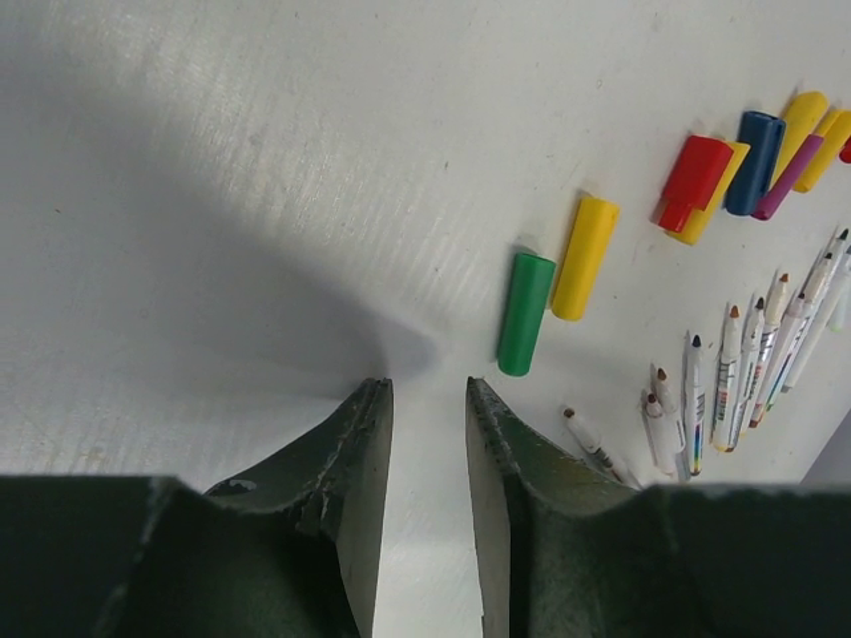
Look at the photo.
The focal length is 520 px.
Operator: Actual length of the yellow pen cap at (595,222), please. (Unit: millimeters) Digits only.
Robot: 41
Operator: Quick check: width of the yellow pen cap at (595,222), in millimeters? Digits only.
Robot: 12
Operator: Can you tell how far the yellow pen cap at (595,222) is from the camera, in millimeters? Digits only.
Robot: 164
